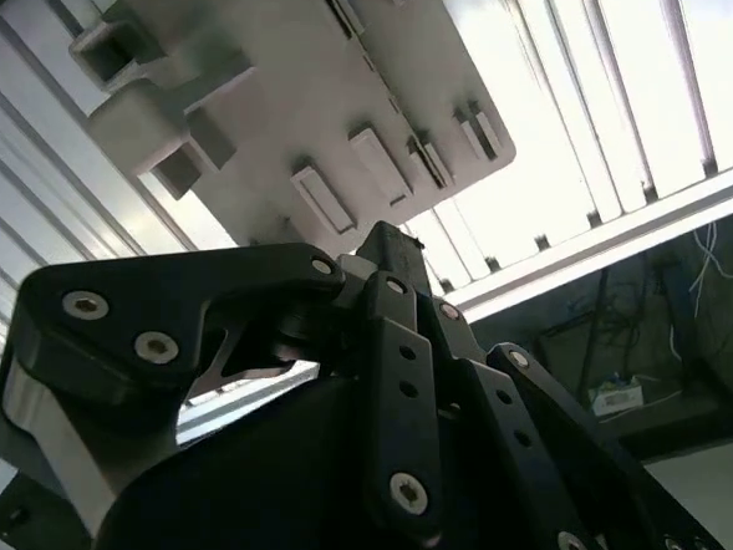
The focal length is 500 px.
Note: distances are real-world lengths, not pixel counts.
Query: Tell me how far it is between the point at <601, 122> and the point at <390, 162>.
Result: 5.6 in
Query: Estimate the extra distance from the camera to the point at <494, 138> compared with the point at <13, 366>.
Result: The point at <494, 138> is farther by 9.0 in.
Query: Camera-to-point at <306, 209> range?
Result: Estimated at 14.0 in.
